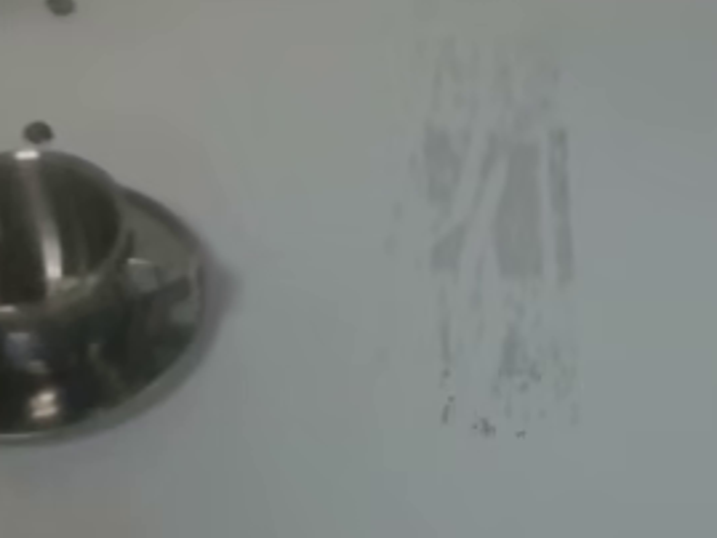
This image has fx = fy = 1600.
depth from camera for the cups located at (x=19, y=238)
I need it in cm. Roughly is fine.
45 centimeters.

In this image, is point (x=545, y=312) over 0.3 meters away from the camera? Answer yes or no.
Yes.

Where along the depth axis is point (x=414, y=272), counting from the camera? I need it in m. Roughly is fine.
0.47 meters.

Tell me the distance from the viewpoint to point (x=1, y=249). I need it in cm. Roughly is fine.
45 centimeters.

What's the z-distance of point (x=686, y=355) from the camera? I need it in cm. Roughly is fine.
45 centimeters.

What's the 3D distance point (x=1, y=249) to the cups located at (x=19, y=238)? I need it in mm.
6 millimeters.

